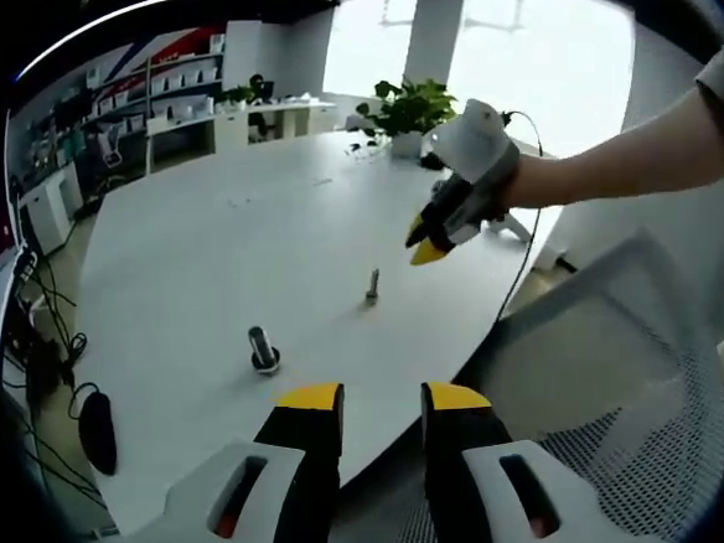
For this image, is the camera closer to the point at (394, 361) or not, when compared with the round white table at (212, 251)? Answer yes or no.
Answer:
Yes
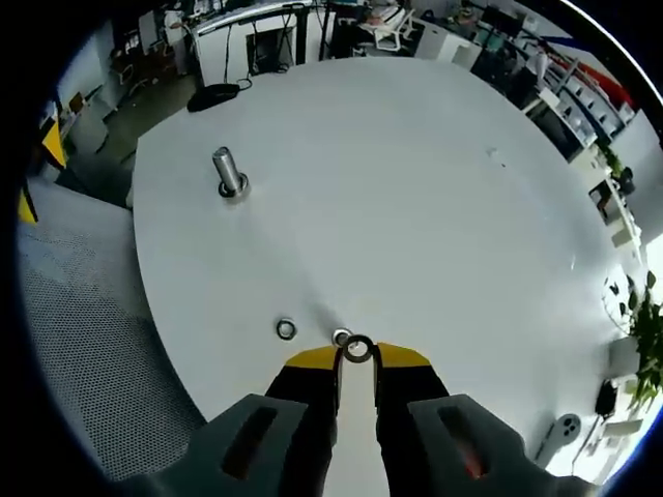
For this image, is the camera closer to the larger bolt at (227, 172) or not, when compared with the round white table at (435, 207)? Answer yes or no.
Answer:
Yes
